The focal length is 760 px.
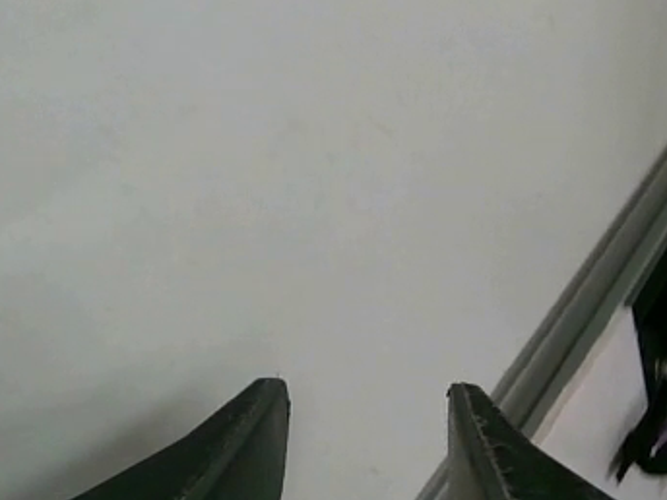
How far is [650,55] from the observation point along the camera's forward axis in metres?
0.40

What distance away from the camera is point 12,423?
15.2 cm

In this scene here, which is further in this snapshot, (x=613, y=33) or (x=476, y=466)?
(x=613, y=33)

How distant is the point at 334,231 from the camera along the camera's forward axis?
220 millimetres

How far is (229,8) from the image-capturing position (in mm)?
191

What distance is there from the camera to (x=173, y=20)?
0.18 metres

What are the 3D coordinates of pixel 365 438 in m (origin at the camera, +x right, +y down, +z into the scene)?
(0.010, 0.059, 0.234)

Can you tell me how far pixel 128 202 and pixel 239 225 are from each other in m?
0.03

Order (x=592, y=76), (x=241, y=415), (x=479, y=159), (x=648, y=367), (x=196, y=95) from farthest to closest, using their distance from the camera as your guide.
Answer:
(x=648, y=367)
(x=592, y=76)
(x=479, y=159)
(x=196, y=95)
(x=241, y=415)

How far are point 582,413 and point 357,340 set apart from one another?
155 millimetres

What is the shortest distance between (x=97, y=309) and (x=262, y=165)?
58 millimetres

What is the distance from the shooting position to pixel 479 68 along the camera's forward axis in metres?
0.28

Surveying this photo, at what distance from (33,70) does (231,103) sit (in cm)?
4.9

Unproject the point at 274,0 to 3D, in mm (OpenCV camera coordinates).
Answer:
(-15, -63, 202)

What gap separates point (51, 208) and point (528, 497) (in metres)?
0.11

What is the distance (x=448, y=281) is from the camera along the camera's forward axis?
265mm

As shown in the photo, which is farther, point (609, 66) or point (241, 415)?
point (609, 66)

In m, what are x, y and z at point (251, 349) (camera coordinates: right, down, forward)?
(-0.021, 0.026, 0.198)

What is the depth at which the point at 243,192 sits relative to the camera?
0.20 metres

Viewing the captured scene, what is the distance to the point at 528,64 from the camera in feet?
0.99

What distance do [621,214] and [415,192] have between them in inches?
7.08

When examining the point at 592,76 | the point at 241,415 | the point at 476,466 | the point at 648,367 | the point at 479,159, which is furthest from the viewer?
the point at 648,367

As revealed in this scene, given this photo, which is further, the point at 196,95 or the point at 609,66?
the point at 609,66
